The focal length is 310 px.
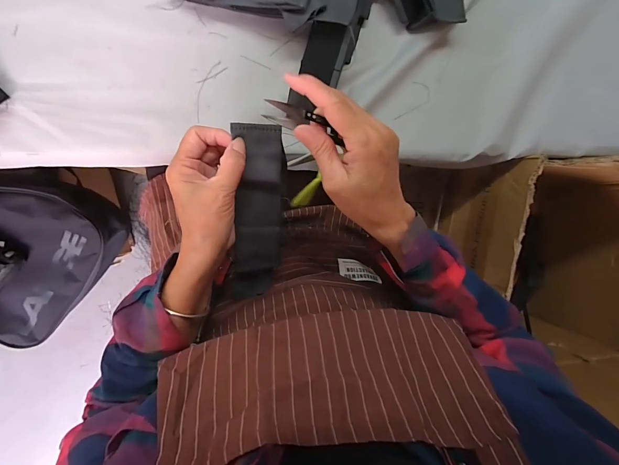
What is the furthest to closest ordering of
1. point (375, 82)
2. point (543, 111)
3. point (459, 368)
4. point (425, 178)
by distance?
point (425, 178) → point (543, 111) → point (375, 82) → point (459, 368)

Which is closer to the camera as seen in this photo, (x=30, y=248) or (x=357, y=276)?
(x=357, y=276)

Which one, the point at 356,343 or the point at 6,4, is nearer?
the point at 356,343

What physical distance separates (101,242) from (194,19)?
539mm

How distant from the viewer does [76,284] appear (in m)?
0.715

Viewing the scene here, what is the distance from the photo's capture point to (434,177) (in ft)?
2.032

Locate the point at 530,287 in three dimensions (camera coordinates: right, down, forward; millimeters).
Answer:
(602, 151, 842)

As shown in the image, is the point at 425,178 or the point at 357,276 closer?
the point at 357,276

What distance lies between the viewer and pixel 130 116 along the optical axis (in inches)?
13.81

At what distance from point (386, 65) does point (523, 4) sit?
0.192m

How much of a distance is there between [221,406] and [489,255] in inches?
16.64

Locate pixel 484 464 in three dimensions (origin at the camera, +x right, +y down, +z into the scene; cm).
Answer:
(10.3, 13.7, 18.2)

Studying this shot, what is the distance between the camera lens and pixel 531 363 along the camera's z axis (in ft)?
0.895

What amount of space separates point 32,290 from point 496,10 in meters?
0.998

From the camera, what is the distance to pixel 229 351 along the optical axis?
0.783ft

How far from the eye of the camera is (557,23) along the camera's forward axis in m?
0.382

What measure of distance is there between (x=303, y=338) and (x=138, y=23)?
378 mm

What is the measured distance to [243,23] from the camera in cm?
35.5

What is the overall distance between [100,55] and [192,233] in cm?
24.7

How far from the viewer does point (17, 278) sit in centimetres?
68.0

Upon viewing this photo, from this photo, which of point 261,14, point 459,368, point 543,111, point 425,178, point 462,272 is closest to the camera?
point 459,368

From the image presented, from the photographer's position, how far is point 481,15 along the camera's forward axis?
381 millimetres

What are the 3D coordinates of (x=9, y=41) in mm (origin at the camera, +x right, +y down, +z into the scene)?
(-316, -202, 326)
